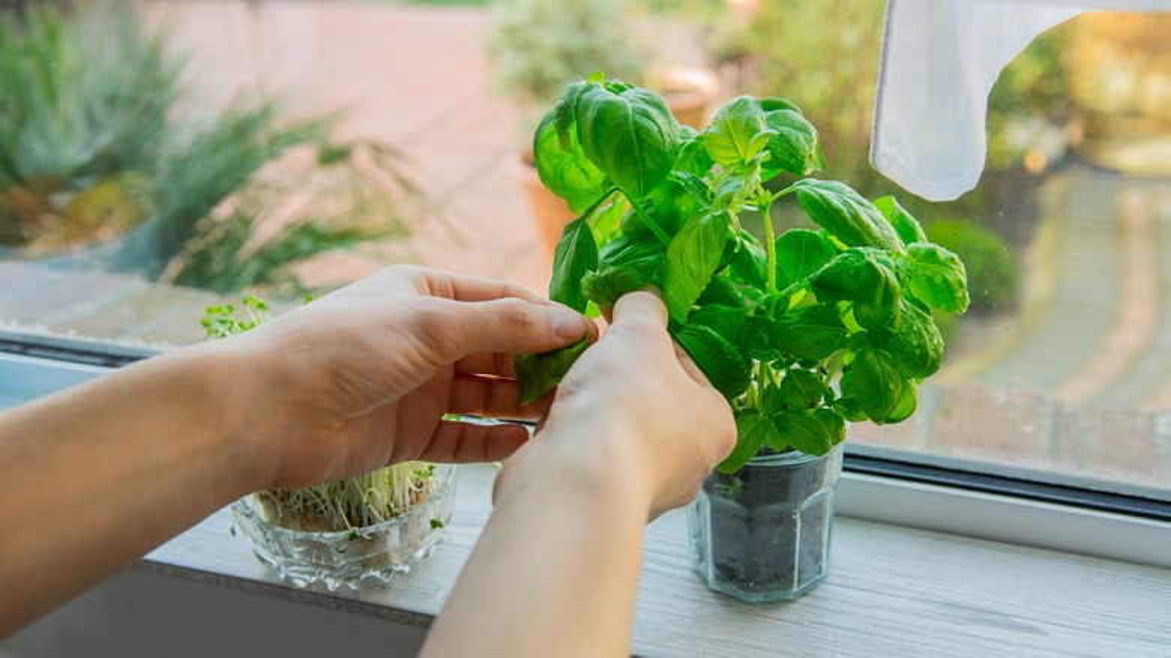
Prompt: Give the true size of the glass jar at (355, 543) along its longest axis. In cm, please. No need to be exact. Just the number.
Response: 13

Prompt: Do you know how wide the green basil leaf at (628, 135) is in cm? No need to be exact. Just the number.
Response: 5

Prompt: Measure the width of the potted herb plant at (746, 304) from the image. In cm, please. No need to be exact. Just the number.
Response: 24

Prompt: What's the spatial distance between the glass jar at (355, 543) and the potted herb plant at (746, 304) in cm? No need to be exact. Just the number.
Response: 30

Prompt: From the camera's point of view, which is nearer: the green basil leaf at (628, 135) or the glass jar at (355, 543)?
Response: green basil leaf

